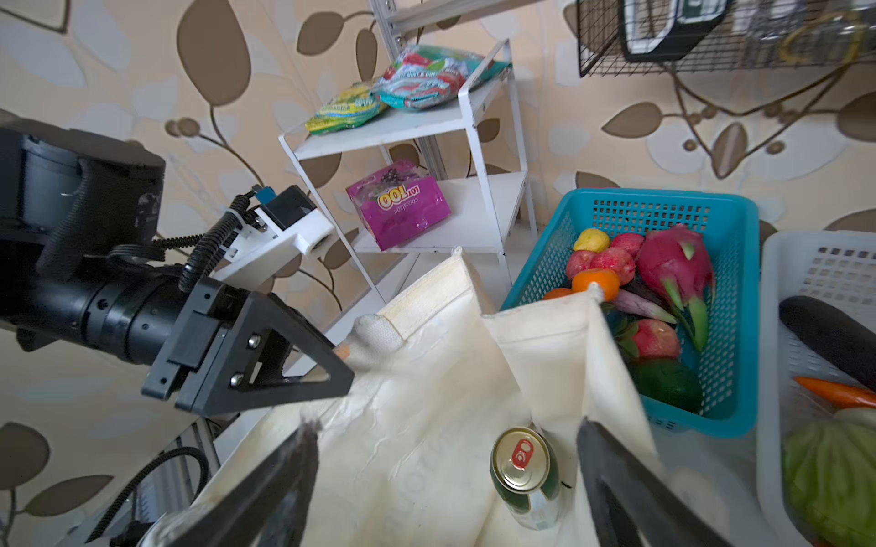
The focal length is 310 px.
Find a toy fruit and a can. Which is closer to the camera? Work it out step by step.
Toy fruit: at (594, 240), depth ~ 53.8 cm
Can: at (524, 468), depth ~ 28.4 cm
Depths: 28.4 < 53.8
Closer: can
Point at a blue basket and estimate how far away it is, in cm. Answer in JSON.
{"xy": [618, 211], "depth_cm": 54.2}
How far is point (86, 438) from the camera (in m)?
0.49
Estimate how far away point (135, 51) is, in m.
0.42
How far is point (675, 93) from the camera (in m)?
0.42
